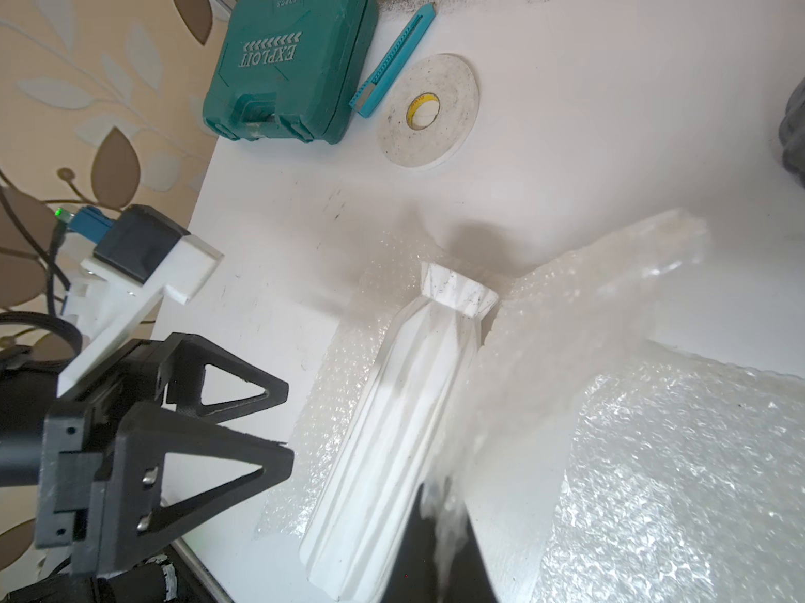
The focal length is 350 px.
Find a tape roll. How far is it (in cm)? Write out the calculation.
Position in the image: (419, 140)
Edges: (410, 167), (449, 55)
Apparent size = sqrt((449 - 410)^2 + (167 - 55)^2) = 119 px
Actual size: about 12.4 cm
Distance = focal length * actual size / apparent size = 350 * 12.4 / 119 = 36.5 cm
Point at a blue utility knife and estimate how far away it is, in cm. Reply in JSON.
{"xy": [368, 97], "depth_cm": 41.0}
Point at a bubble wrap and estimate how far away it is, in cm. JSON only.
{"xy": [740, 500], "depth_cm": 21.9}
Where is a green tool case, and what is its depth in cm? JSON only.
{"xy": [285, 82], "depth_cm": 42.5}
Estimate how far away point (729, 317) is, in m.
0.237
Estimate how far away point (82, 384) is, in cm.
17.8
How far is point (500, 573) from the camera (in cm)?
27.2
